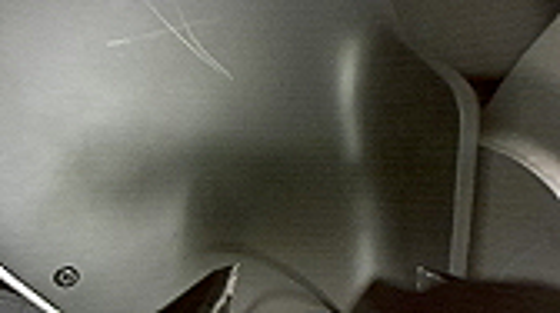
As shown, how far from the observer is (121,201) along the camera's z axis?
0.443 feet

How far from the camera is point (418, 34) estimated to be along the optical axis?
0.20 meters

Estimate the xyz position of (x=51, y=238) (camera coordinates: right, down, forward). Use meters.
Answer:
(-0.097, 0.031, 0.128)

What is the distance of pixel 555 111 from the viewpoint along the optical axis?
117 mm

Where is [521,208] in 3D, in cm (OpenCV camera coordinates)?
(10.3, 1.8, 12.4)

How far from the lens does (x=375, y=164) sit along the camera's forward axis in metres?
0.16

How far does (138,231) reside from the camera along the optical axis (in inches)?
5.45

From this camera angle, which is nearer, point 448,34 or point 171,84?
point 171,84

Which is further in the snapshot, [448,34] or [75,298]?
[448,34]

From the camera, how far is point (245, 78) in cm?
14.6

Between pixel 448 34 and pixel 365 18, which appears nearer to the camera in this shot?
pixel 365 18

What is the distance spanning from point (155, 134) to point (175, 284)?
0.07 metres

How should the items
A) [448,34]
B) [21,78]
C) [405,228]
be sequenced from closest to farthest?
[21,78] → [405,228] → [448,34]

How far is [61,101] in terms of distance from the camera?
0.12 meters

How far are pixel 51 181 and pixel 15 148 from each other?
19 millimetres

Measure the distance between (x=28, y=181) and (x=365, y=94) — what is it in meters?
0.16

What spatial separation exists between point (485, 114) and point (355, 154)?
62 millimetres

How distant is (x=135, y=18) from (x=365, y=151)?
127 millimetres

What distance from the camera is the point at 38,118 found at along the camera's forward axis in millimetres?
122

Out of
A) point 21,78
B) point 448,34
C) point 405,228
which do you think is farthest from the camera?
point 448,34

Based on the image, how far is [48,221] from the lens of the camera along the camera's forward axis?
12.7 cm

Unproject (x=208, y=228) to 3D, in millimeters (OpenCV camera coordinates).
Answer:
(-34, 31, 149)

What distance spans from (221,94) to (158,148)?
0.127 ft
